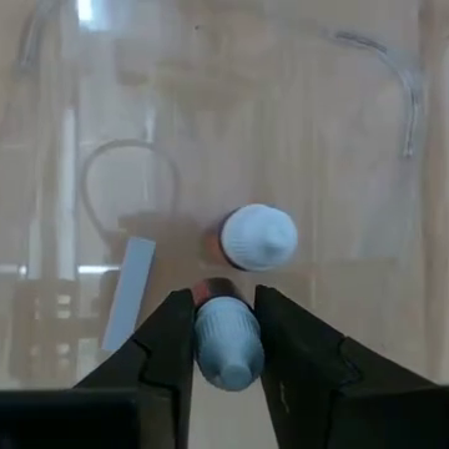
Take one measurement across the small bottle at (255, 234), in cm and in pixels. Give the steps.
True size ~ 2.1 cm
Edge pixels: (244, 270), (265, 206)
Size in the image = sqrt((265 - 244)**2 + (270 - 206)**2) = 67 px
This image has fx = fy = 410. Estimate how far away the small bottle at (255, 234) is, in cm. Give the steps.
Distance = focal length * true size / size in the image = 410 * 2.1 / 67 = 12.9 cm
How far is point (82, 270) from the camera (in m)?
0.139
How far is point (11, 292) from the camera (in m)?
0.137
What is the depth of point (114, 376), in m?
0.061
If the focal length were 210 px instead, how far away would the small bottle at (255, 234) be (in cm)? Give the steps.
Distance = focal length * true size / size in the image = 210 * 2.1 / 67 = 6.6 cm
